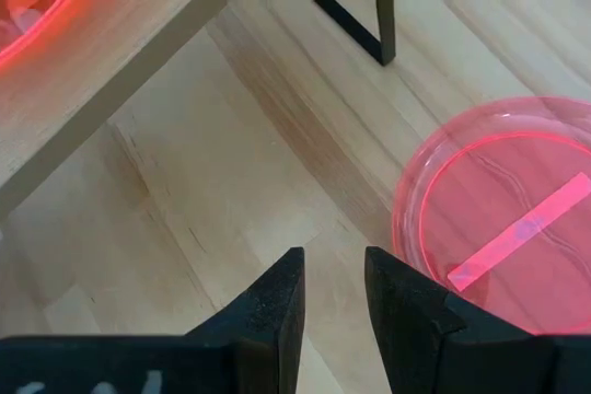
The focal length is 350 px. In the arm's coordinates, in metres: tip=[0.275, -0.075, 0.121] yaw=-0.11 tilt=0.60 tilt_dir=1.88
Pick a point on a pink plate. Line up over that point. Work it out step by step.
Pink plate: at (526, 223)
Going straight down, the gripper lands at: (374, 262)
Gap right in the image ≈ 0.094 m
Gap up in the image ≈ 0.024 m
Image right, in the arm's axes = (cos(yaw), sin(yaw)) = (cos(-0.11), sin(-0.11)) = (0.994, -0.110)
Image up, in the arm's axes = (-sin(yaw), cos(yaw)) = (0.110, 0.994)
Move = gap right · image right + gap up · image up = 0.094 · (0.994, -0.110) + 0.024 · (0.110, 0.994) = (0.096, 0.014) m
New position = tip + move = (0.275, -0.075) + (0.096, 0.014) = (0.371, -0.061) m
Length of the move = √(0.096² + 0.014²) = 0.097 m
Lined up before the move (within 0.02 m)? 0.097 ≥ 0.02, so no
